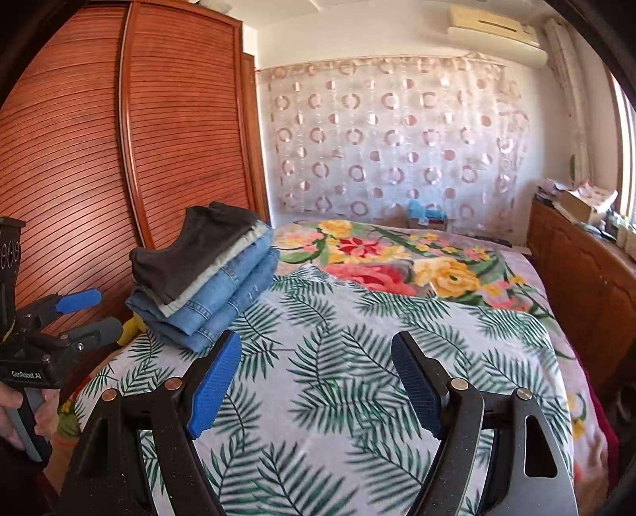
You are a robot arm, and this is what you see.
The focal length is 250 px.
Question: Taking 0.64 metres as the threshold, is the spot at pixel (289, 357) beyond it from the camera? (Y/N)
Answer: N

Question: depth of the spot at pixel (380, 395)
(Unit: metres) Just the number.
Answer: 0.273

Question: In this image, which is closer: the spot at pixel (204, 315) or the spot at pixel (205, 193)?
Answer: spot at pixel (204, 315)

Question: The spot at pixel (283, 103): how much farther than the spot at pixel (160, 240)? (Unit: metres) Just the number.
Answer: 0.997

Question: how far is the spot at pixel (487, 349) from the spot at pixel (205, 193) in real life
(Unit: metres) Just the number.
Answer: 1.209

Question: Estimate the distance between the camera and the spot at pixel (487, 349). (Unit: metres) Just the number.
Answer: 0.300

